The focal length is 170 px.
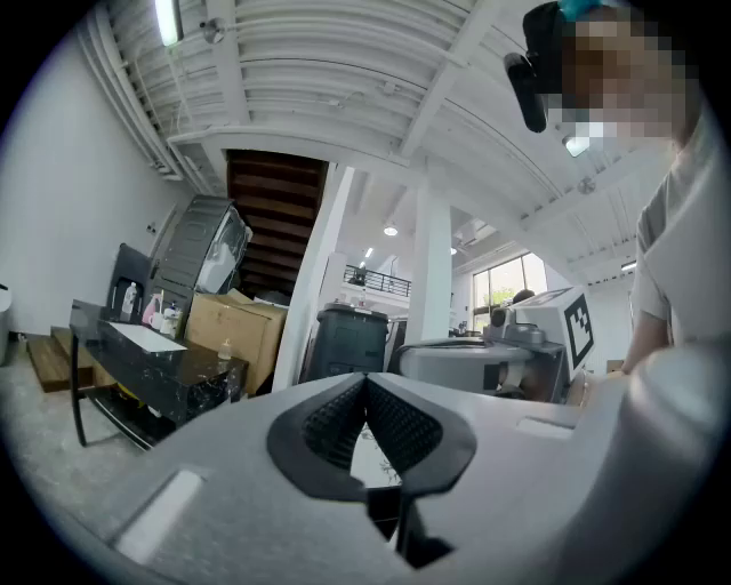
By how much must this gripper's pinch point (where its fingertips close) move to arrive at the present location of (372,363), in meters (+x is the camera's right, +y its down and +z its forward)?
(0.054, 0.521, 1.151)

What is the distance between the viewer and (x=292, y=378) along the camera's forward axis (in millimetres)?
1185

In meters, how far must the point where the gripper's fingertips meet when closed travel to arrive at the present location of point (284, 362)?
1.152

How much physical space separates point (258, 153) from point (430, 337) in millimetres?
2642

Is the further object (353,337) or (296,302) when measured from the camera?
(353,337)

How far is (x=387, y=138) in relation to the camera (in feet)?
4.569

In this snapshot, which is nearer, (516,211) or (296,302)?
(296,302)

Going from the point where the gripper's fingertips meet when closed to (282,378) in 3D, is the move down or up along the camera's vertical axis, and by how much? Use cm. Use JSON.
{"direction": "down", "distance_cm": 54.0}

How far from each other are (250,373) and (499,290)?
8592 mm

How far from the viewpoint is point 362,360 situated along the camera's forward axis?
1245 millimetres

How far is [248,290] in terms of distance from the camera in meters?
2.915

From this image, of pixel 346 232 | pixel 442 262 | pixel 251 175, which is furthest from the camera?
pixel 346 232

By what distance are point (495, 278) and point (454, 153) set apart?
7.367 meters

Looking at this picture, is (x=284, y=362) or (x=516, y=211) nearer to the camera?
(x=284, y=362)

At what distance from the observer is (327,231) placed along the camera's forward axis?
1436 millimetres

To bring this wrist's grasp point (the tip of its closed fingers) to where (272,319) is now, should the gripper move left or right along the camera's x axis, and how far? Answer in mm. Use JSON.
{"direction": "left", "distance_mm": 533}

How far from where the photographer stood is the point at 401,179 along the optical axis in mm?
1582

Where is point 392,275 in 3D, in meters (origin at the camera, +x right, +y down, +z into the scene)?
(1.091, -0.547, 6.756)

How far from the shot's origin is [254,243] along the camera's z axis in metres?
2.322

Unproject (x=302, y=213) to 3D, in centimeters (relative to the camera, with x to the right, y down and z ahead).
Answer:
(-81.4, -99.5, 204.7)

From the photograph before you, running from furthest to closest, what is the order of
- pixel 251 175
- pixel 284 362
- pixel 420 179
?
1. pixel 251 175
2. pixel 420 179
3. pixel 284 362

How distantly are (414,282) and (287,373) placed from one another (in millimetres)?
1159

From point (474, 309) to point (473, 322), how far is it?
658mm

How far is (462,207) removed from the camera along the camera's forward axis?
1.697 metres

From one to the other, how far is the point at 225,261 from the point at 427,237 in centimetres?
179.6

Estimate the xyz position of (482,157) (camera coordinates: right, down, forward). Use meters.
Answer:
(1.211, -1.367, 1.297)

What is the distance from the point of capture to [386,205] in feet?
16.768
